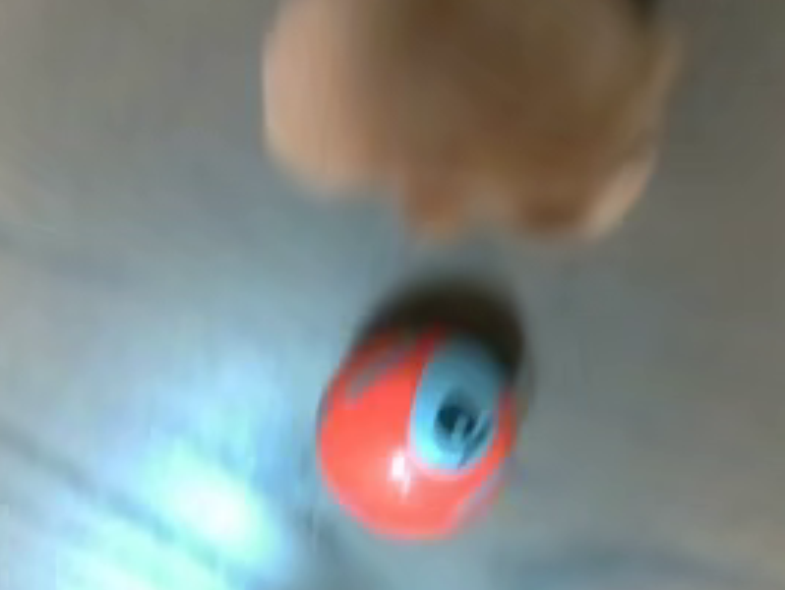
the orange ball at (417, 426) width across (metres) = 0.055
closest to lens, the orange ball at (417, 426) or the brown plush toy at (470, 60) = brown plush toy
